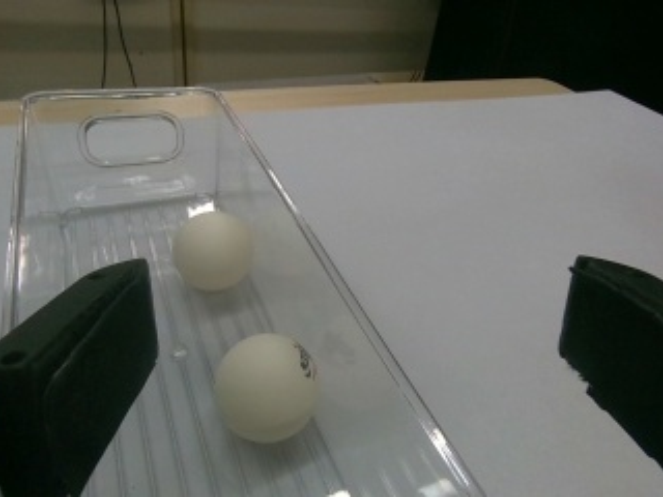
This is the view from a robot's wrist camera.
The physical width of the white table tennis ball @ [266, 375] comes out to 3.8 centimetres.
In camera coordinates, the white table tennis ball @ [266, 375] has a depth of 16.0 centimetres.
